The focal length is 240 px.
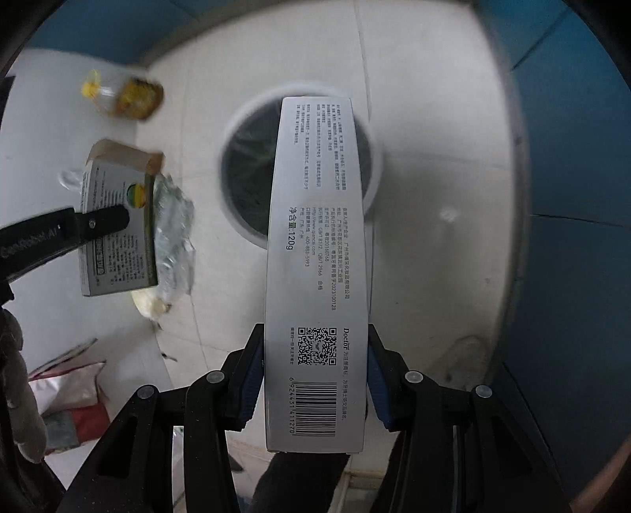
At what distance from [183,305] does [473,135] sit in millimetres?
1024

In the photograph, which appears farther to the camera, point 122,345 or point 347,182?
point 122,345

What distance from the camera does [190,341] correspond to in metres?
0.819

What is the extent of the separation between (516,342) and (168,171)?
3.634 ft

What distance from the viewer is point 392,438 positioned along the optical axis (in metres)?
0.657

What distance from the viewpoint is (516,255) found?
1.404ft

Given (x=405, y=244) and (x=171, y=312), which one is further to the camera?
(x=171, y=312)

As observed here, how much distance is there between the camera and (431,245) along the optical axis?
0.517m

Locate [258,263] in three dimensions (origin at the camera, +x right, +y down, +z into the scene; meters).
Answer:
(-0.152, -0.009, 0.651)

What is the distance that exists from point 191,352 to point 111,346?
34.5 cm

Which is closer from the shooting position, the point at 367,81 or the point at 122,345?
the point at 367,81

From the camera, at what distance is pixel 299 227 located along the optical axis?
12.3 cm

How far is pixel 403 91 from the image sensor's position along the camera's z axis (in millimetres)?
447

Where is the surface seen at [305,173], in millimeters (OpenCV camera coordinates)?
(-5, -53, 130)

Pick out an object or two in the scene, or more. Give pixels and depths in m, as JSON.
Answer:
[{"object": "bin", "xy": [241, 118], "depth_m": 0.327}]

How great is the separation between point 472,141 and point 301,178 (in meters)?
0.542

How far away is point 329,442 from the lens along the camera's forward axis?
0.092 m

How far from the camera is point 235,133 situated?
34.2cm
